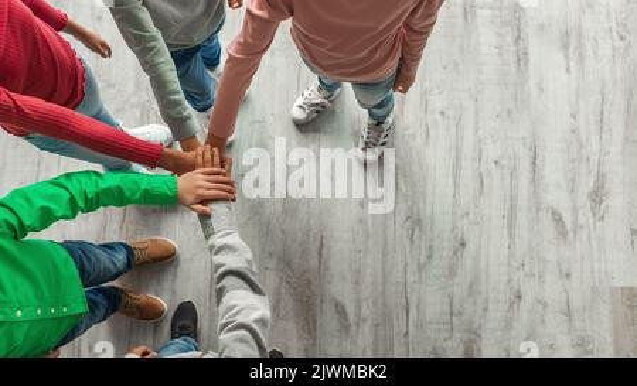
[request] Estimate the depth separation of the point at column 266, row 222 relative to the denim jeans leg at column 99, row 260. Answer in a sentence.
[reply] Depth-wise, the point at column 266, row 222 exceeds the denim jeans leg at column 99, row 260 by 1.8 ft.
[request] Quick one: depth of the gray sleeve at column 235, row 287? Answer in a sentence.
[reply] The gray sleeve at column 235, row 287 is at a depth of 9.2 ft.
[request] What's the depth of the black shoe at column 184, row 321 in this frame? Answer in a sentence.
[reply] The scene depth at the black shoe at column 184, row 321 is 12.0 ft.
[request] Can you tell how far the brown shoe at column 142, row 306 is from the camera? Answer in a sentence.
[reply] The camera is separated from the brown shoe at column 142, row 306 by 11.9 ft.
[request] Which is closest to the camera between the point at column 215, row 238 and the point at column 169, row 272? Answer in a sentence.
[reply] Of the point at column 215, row 238 and the point at column 169, row 272, the shallower in depth is the point at column 215, row 238.
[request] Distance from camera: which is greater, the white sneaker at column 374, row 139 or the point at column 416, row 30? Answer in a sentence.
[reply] Of the white sneaker at column 374, row 139 and the point at column 416, row 30, the camera is farther from the white sneaker at column 374, row 139.
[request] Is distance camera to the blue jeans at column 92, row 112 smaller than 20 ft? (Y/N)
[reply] Y
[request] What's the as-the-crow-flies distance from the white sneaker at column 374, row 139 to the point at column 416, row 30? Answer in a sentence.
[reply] In the real scene, the white sneaker at column 374, row 139 and the point at column 416, row 30 are separated by 3.1 ft, point to point.
